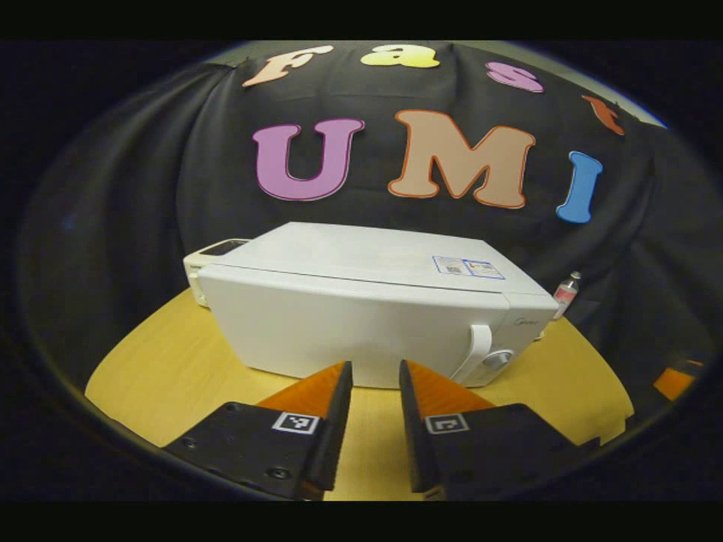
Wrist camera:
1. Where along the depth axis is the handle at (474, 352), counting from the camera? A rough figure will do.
roughly 21 centimetres
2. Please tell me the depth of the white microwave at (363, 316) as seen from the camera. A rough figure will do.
roughly 23 centimetres
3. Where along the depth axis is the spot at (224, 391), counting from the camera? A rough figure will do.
roughly 30 centimetres
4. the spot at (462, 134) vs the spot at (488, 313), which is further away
the spot at (462, 134)
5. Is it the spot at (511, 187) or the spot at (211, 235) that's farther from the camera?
the spot at (211, 235)
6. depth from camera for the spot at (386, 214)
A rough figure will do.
roughly 58 centimetres
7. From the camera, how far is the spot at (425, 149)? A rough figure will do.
roughly 48 centimetres
